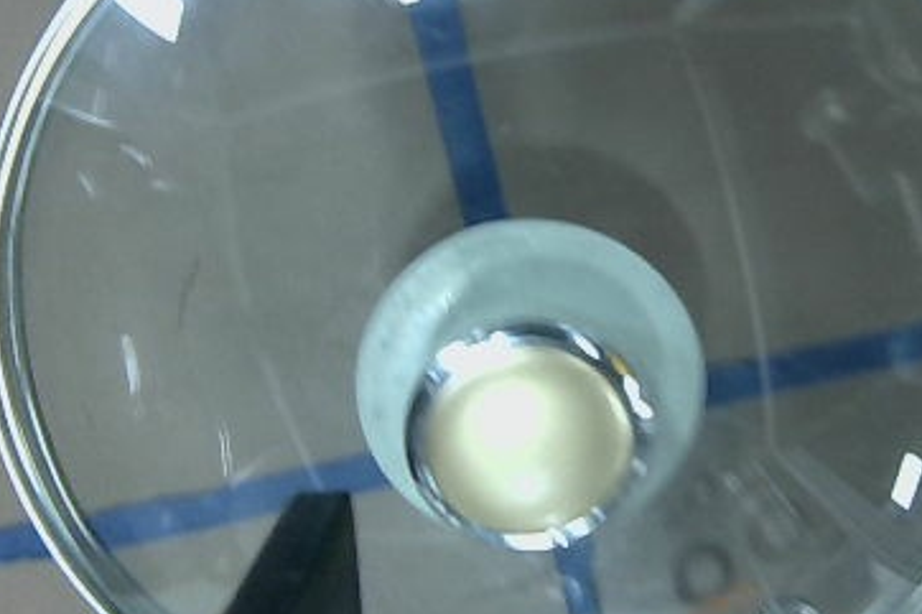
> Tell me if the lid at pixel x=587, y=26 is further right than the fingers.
nope
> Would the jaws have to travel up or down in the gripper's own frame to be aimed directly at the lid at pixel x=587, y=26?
up
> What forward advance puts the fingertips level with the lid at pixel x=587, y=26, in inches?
4.4 inches
